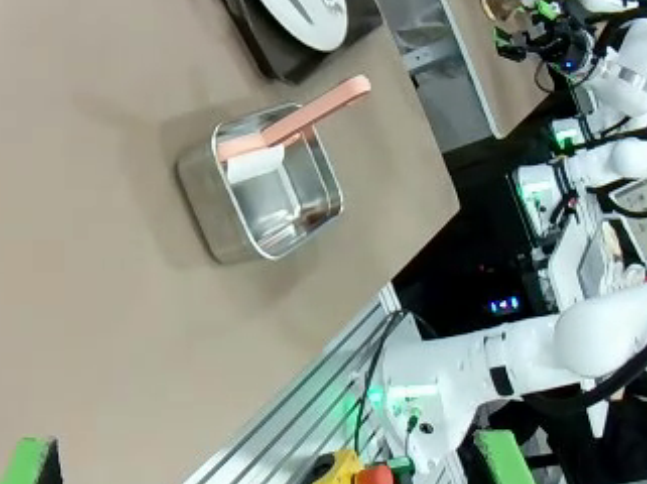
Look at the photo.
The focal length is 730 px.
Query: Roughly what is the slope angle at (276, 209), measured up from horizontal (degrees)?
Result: 3 degrees
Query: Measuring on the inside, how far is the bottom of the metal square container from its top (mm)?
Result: 53 mm
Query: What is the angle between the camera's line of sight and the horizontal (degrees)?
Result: 30 degrees
